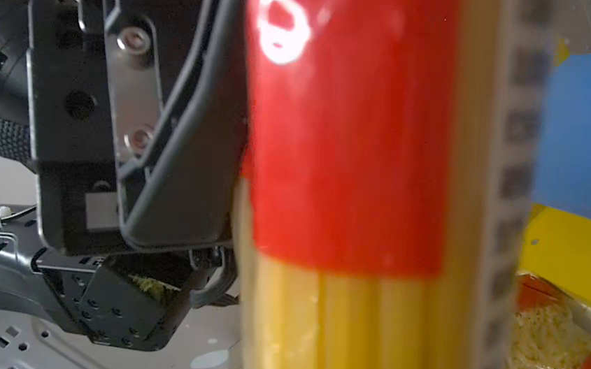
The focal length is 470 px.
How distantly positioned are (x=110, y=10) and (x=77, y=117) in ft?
0.085

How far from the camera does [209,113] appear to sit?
0.079 meters

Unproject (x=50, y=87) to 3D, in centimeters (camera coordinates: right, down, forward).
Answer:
(-5.8, -2.1, 12.4)

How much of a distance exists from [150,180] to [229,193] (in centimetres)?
1.5

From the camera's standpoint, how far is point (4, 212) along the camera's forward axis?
0.304 m

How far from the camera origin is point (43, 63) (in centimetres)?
12.5

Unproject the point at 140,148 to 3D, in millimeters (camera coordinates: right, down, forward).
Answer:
(-33, -7, 108)

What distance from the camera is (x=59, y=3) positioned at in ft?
0.427

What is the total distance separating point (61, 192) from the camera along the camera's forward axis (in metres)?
0.125

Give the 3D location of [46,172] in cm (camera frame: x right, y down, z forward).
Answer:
(-6.0, -0.2, 12.4)

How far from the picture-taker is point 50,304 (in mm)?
264

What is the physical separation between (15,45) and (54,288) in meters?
0.122

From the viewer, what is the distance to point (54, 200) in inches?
4.93

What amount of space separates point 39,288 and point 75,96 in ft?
0.565

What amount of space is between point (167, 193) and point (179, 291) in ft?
0.500

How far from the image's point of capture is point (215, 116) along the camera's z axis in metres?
0.080

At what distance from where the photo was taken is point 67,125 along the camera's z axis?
123mm
